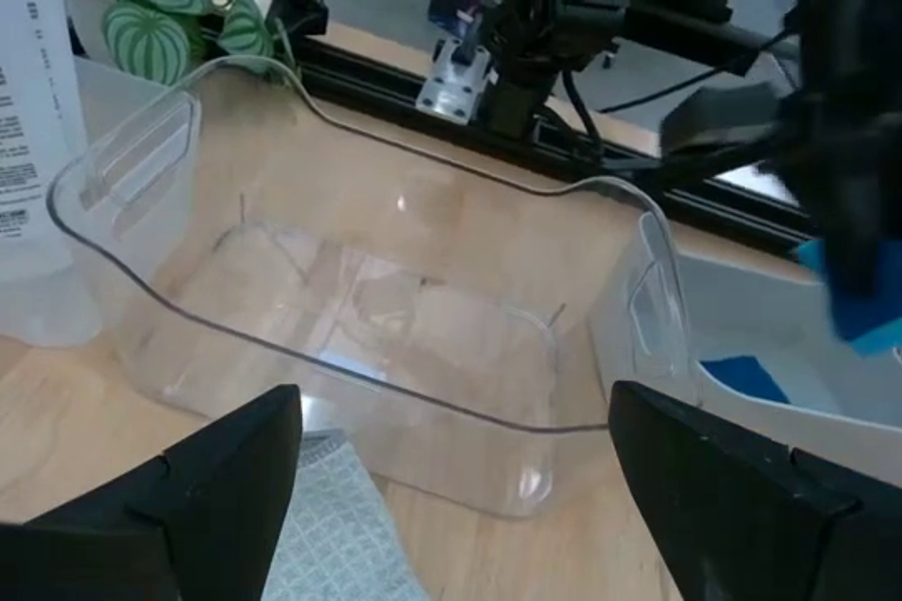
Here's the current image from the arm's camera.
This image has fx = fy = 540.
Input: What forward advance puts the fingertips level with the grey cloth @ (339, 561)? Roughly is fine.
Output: Roughly 0.07 m.
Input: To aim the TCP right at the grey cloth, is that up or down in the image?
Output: Down.
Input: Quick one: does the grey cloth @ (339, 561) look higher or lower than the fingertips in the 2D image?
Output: Lower.
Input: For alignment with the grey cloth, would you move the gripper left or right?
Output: Left.
